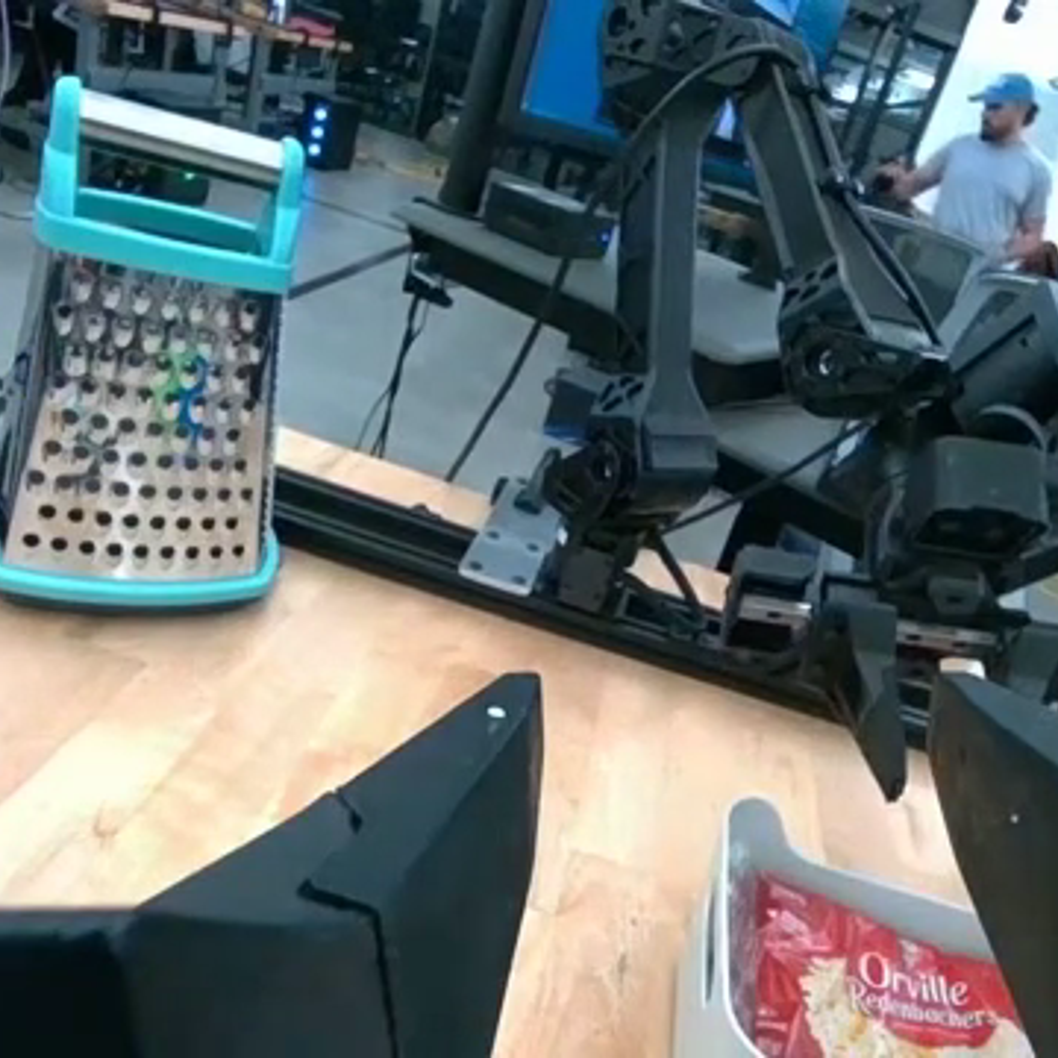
Looking from the bottom of the picture upward, is the box grater located at (124,515) seen later than the red food packet located at (862,994)?
A) no
B) yes
Answer: B
If the image is revealed gradually from the bottom up, which of the red food packet located at (862,994) or the box grater located at (124,515) appears first?
A) the red food packet
B) the box grater
Answer: A
If the robot grabbed at the view's centre and missed the box grater located at (124,515), which way should the next attempt move, left or right?
A) right
B) left
Answer: B
Tapping the red food packet located at (862,994) on its left edge sends it which way, toward the centre or away from the centre of the image?
A) toward the centre
B) away from the centre
Answer: B
Which has fewer pixel columns between it and the image's left edge: the red food packet located at (862,994) or the box grater located at (124,515)?
A) the box grater
B) the red food packet
Answer: A
